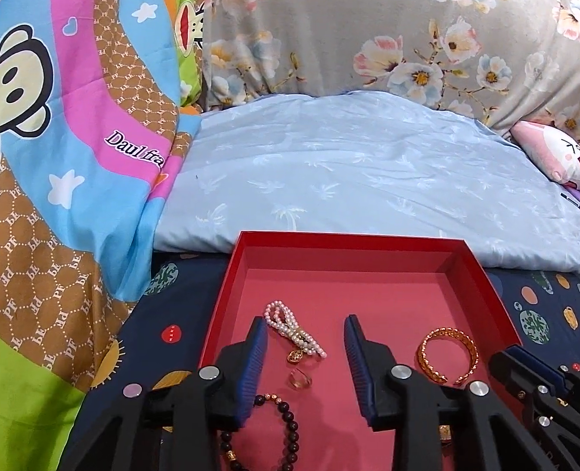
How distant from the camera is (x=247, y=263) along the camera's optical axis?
27.0cm

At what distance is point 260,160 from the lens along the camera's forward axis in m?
0.416

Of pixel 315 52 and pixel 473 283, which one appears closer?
pixel 473 283

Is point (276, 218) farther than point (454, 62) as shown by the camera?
No

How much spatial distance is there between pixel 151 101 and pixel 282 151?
11.16 inches

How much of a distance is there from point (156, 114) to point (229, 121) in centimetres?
27.5

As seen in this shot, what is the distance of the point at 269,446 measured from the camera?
137 mm

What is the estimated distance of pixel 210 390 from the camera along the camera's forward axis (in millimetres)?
68

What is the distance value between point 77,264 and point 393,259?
339 mm

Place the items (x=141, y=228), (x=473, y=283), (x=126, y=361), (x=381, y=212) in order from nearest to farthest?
(x=126, y=361) < (x=473, y=283) < (x=141, y=228) < (x=381, y=212)

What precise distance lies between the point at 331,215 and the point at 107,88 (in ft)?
1.482

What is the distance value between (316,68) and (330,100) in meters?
0.141

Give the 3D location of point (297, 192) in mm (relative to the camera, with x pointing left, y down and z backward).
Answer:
(-9, -55, -341)

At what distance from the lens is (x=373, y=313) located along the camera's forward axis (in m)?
0.230

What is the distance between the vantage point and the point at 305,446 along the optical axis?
137 millimetres

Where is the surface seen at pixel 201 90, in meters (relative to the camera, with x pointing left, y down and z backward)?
(0.302, -0.491, -0.765)

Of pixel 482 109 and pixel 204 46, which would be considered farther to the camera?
pixel 482 109

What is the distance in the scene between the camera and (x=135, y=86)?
1.260ft

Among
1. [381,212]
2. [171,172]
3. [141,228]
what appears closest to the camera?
[141,228]

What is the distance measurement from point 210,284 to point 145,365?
0.107 meters

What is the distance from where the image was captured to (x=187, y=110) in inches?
24.23

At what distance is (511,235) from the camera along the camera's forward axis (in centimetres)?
27.7

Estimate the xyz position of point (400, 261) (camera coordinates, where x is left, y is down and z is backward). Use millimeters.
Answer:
(-116, 27, -261)
